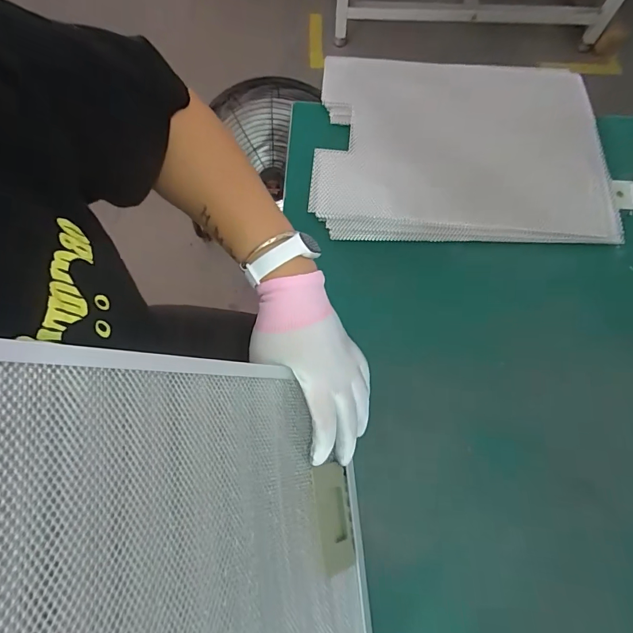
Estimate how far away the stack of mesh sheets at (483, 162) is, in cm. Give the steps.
Opposite edges: (312, 160), (607, 164)
Actual size ≈ 35.7 cm
Apparent size = √((607 - 312)² + (164 - 160)²) = 295 px
Focal length ≈ 410 px
Distance from the camera = focal length · actual size / apparent size = 410 · 35.7 / 295 = 49.6 cm
